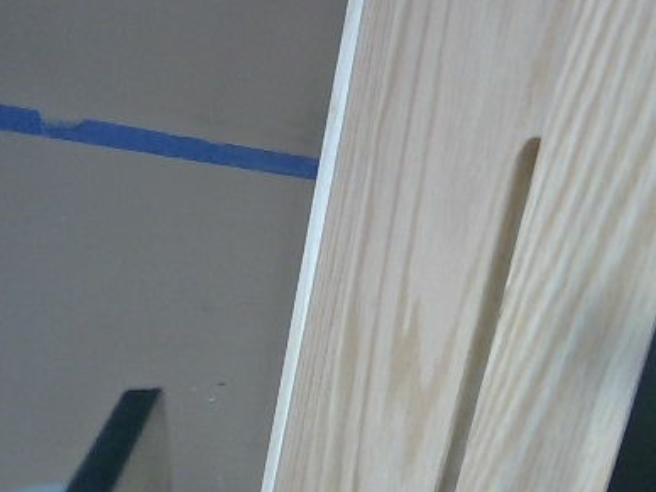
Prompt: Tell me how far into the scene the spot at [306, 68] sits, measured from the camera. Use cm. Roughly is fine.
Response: Roughly 34cm.

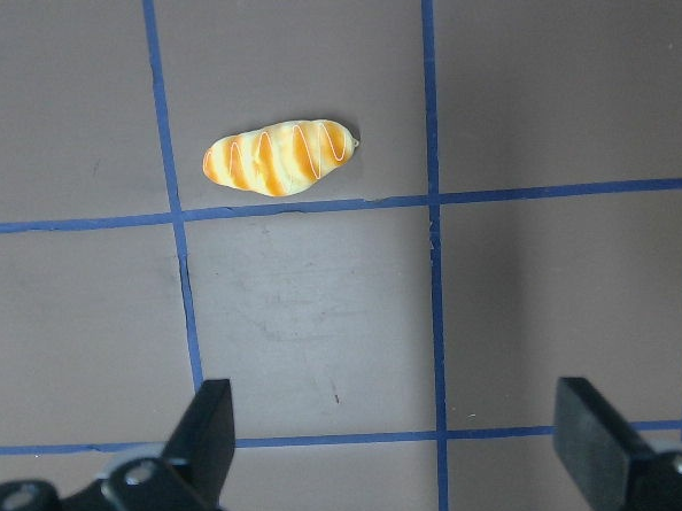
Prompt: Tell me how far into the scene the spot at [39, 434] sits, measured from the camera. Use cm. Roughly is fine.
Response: Roughly 57cm.

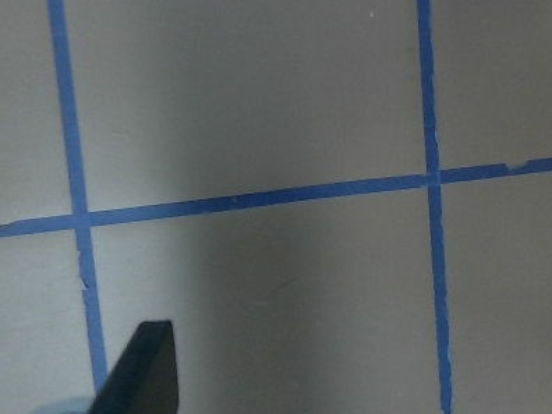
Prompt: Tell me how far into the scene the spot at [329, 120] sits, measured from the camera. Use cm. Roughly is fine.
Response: Roughly 44cm.

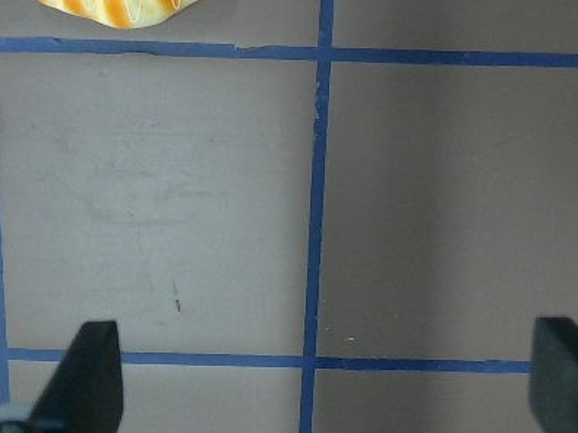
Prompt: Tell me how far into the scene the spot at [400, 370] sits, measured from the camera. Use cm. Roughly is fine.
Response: Roughly 55cm.

